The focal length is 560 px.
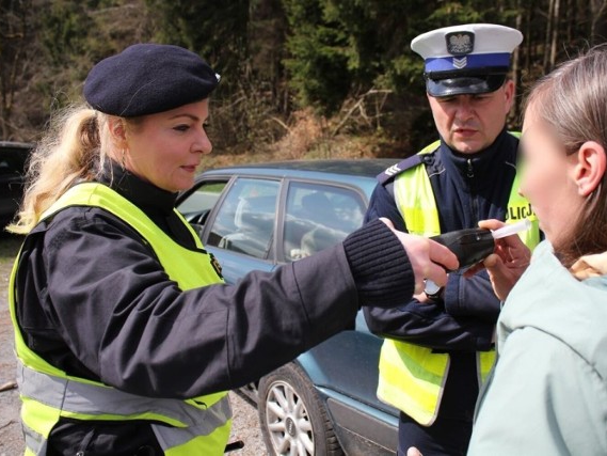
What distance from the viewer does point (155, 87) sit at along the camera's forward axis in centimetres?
129

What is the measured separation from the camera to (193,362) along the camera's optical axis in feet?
3.24

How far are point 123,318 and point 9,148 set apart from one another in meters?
9.98

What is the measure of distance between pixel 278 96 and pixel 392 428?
17906 mm

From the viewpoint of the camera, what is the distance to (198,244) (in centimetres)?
178

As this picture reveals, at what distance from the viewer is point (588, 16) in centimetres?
1283

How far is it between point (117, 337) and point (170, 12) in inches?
764

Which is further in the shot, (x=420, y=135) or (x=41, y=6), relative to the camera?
(x=41, y=6)

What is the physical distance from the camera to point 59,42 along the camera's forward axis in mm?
22385

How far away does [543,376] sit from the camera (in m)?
0.80

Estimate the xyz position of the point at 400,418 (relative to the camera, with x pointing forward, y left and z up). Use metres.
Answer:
(2.08, -0.36, -0.71)

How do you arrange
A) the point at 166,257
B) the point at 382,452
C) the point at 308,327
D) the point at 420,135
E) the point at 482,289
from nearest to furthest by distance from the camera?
the point at 308,327
the point at 166,257
the point at 482,289
the point at 382,452
the point at 420,135

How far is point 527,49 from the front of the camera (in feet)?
45.9

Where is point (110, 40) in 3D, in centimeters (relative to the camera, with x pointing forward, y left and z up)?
(2144, 738, 718)

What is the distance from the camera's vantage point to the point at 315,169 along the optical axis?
3429 mm

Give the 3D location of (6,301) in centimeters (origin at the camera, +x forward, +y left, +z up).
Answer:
(660, 349, -86)

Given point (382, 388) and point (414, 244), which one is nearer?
point (414, 244)

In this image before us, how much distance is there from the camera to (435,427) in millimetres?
1907

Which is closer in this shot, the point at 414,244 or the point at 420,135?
the point at 414,244

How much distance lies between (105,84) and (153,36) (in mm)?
20168

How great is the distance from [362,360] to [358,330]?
146mm

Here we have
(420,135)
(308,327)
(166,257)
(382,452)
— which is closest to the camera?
(308,327)

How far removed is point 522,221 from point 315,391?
1702 millimetres
